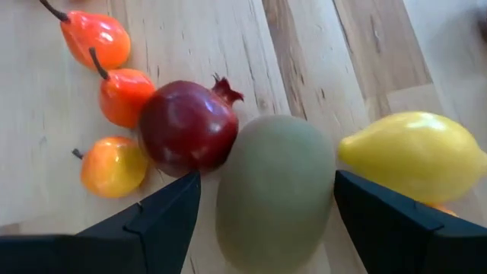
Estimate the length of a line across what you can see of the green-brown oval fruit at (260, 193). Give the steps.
Physical size: about 5.1 cm
Opposite edges: (218, 189), (332, 201)
Apparent size = sqrt((332 - 218)^2 + (201 - 189)^2) = 115 px
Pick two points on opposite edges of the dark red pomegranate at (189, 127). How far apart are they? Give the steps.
Physical size: about 4.6 cm
Opposite edges: (138, 131), (238, 125)
Apparent size = sqrt((238 - 138)^2 + (131 - 125)^2) = 100 px
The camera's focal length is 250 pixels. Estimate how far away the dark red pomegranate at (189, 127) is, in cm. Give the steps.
Distance = focal length * physical size / apparent size = 250 * 4.6 / 100 = 11.5 cm
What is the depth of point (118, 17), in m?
0.161
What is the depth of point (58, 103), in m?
0.153
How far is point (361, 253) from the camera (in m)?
0.087
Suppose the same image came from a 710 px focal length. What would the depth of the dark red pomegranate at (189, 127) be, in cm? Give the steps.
Distance = focal length * physical size / apparent size = 710 * 4.6 / 100 = 32.7 cm
